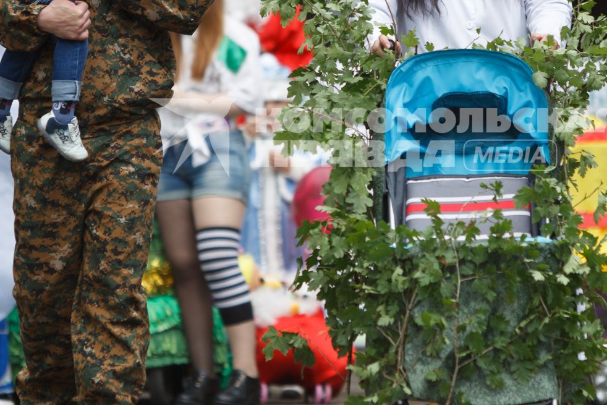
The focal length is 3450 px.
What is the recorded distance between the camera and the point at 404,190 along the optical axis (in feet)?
32.5

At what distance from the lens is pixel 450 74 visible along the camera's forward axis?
972 centimetres

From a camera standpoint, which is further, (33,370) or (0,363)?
(0,363)

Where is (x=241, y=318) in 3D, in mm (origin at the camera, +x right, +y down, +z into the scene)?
(-271, 505, 15093)

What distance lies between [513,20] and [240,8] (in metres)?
7.14

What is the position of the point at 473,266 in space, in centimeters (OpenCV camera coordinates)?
(47, 18, 954)

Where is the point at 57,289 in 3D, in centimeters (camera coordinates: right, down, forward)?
(-72, 25, 1008)

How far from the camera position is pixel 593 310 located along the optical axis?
32.0 feet

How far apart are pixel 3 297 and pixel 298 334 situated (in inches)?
209

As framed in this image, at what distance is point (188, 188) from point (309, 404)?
1.40 metres

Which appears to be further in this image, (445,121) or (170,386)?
(170,386)

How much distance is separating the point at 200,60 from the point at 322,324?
1521mm

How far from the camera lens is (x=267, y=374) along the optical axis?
16.3 m

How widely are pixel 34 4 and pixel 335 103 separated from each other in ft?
2.94

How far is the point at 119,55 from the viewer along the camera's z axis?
10.1 meters

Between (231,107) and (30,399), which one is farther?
(231,107)

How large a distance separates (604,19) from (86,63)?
1.51 meters

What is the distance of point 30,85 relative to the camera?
1005cm

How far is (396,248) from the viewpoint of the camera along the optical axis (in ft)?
31.1

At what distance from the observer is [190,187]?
15072mm

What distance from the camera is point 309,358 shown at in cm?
993
